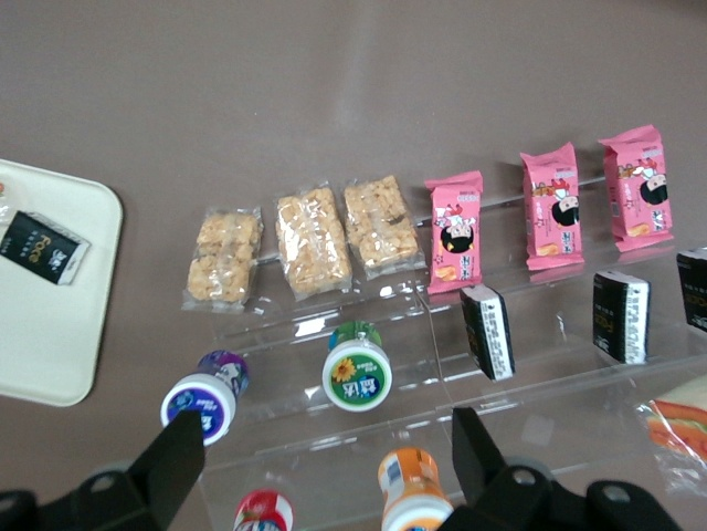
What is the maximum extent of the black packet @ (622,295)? 7.7cm
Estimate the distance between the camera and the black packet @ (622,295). 36.5cm
